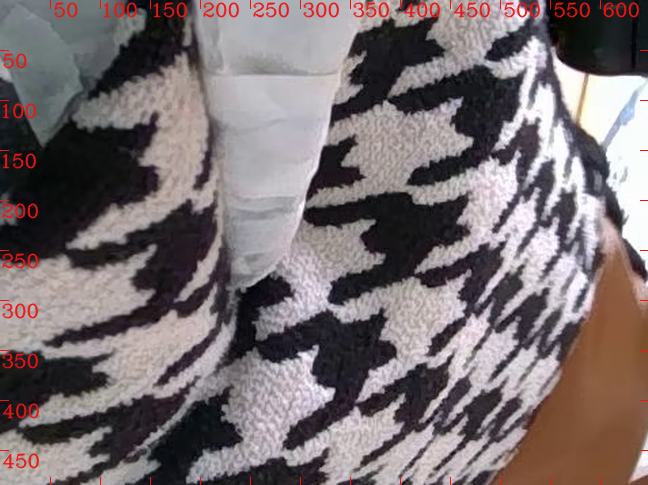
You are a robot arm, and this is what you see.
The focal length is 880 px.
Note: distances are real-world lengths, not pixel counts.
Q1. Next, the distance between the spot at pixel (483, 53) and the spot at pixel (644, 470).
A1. The 3D distance between the spot at pixel (483, 53) and the spot at pixel (644, 470) comes to 24 centimeters.

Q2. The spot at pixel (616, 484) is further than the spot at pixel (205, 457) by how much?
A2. The front-to-back separation from the spot at pixel (205, 457) back to the spot at pixel (616, 484) is 18 centimeters.

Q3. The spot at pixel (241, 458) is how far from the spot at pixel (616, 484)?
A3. The actual distance between the spot at pixel (616, 484) and the spot at pixel (241, 458) is close to 22 centimeters.

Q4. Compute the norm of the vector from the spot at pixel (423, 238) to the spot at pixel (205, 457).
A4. Straight-line distance, the spot at pixel (423, 238) to the spot at pixel (205, 457): 5 centimeters.

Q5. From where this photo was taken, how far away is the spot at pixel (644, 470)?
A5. The camera is separated from the spot at pixel (644, 470) by 33 centimeters.

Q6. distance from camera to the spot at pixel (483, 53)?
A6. The camera is separated from the spot at pixel (483, 53) by 15 centimeters.

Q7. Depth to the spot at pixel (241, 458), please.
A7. From where the picture was taken, the spot at pixel (241, 458) is about 14 centimeters away.

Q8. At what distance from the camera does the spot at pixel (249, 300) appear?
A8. The spot at pixel (249, 300) sits 14 centimeters from the camera.

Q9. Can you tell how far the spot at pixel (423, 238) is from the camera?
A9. In camera coordinates, the spot at pixel (423, 238) has a depth of 15 centimeters.

